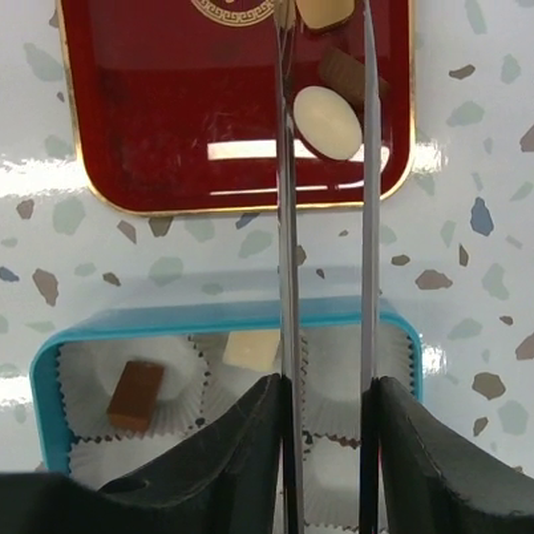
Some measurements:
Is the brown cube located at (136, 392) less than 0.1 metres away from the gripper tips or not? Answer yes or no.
no
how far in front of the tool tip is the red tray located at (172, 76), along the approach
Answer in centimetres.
18.6 centimetres
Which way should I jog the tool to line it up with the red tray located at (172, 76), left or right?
left
